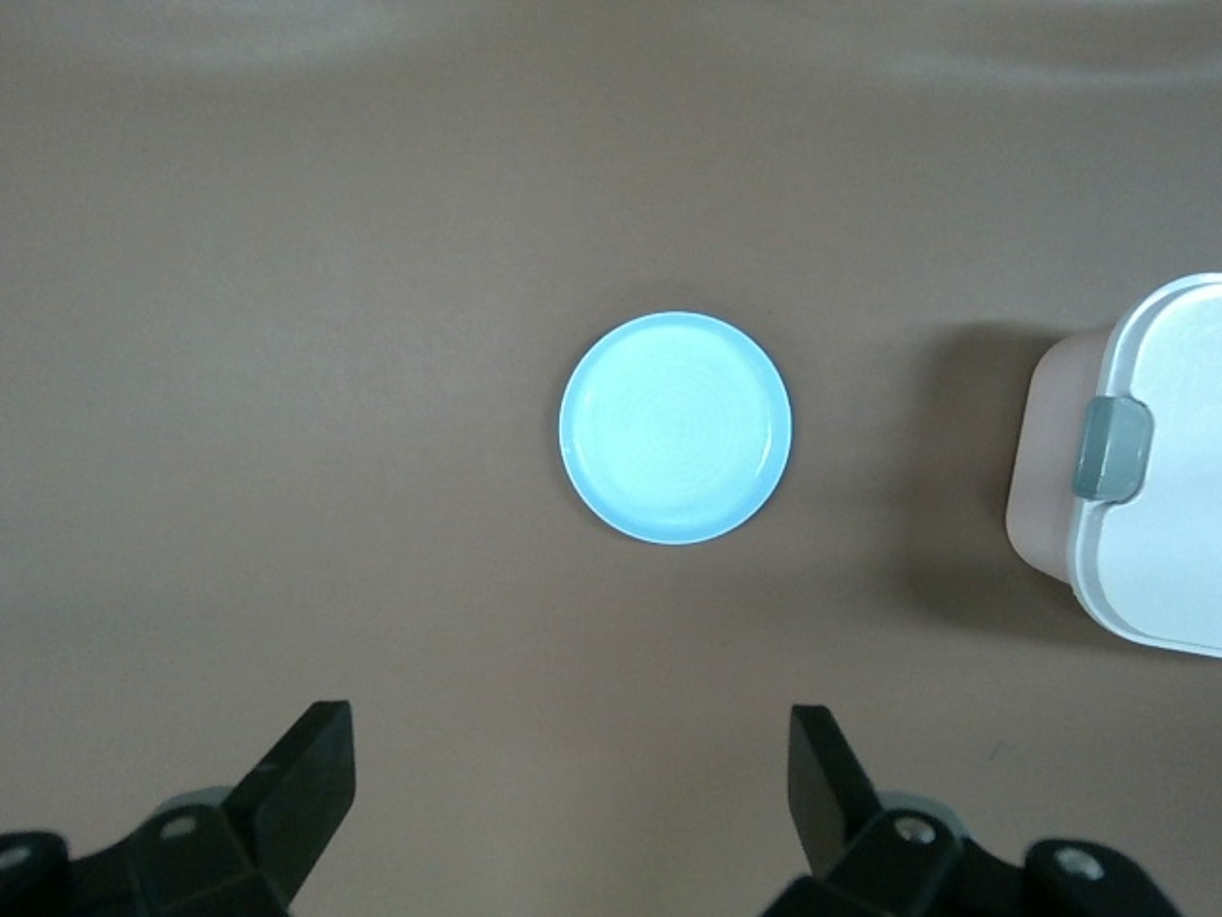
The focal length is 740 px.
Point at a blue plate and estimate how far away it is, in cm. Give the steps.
Pixel: (676, 425)
Endpoints: (593, 510), (757, 346)
Span in pixels = sqrt((757 - 593)^2 + (510 - 346)^2) = 232 px
Real span: about 18.6 cm
Depth = focal length * real span / span in pixels = 740 * 18.6 / 232 = 59.3 cm
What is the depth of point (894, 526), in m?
0.616
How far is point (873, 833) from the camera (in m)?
0.106
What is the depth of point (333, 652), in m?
0.625
